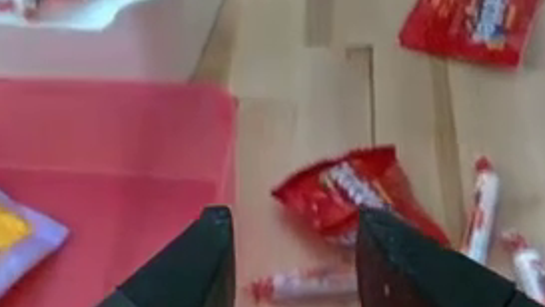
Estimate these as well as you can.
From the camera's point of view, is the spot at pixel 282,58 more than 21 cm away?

yes

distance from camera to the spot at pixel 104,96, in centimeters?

31.5 cm

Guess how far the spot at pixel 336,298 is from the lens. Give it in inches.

12.1 in

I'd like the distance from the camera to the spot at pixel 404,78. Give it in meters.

0.387 m

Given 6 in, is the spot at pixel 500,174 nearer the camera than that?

no

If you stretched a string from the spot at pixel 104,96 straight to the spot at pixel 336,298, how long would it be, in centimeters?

14.8 cm

